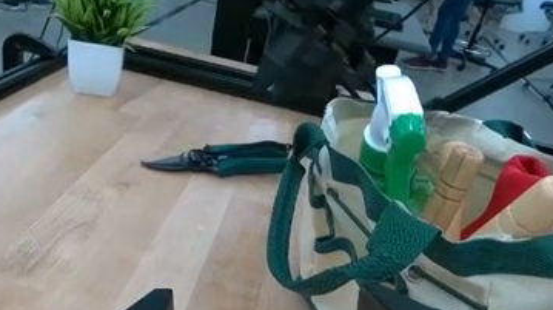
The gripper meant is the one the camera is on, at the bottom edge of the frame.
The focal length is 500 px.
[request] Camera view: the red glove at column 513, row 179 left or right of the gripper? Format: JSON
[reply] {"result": "right"}
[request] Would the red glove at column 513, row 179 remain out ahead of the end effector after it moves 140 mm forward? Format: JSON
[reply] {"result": true}
